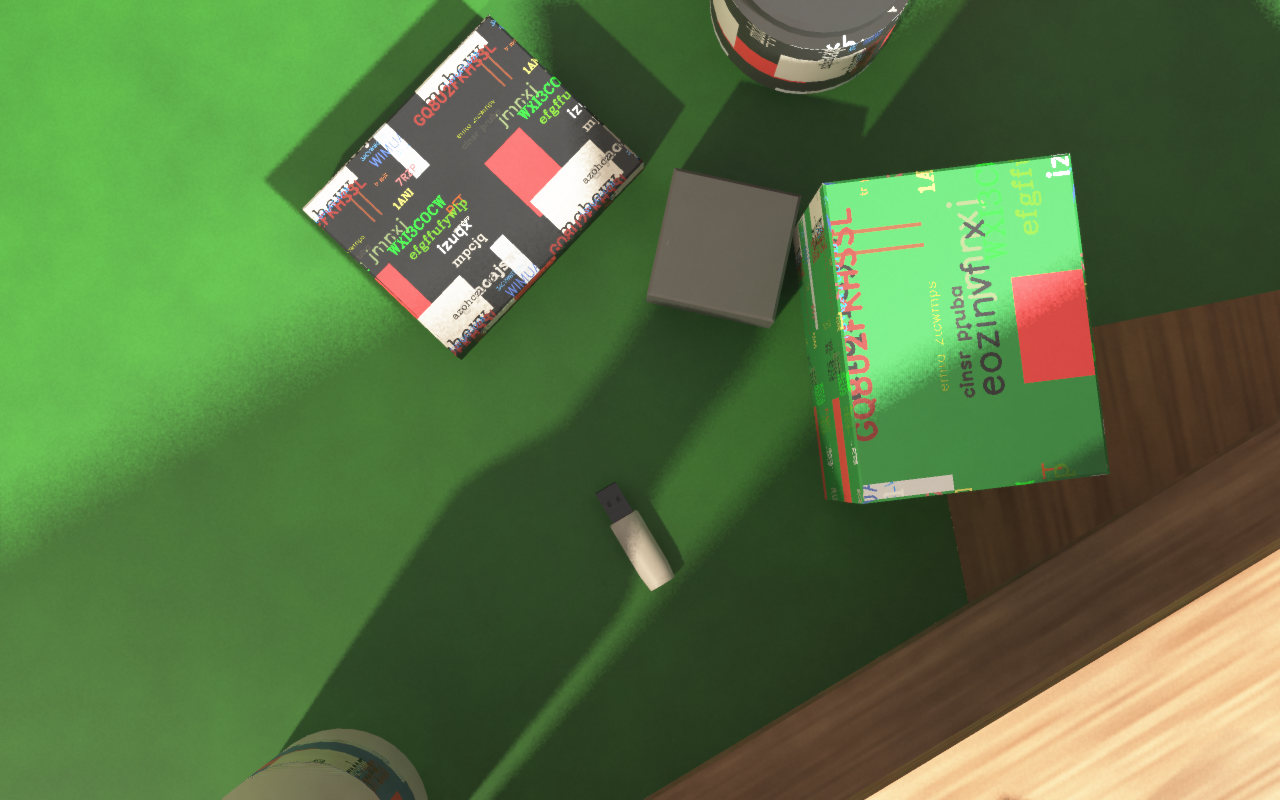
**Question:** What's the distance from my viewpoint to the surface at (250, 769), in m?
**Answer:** 0.984

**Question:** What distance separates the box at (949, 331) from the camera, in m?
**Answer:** 0.820

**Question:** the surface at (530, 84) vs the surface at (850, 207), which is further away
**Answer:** surface at (530, 84)

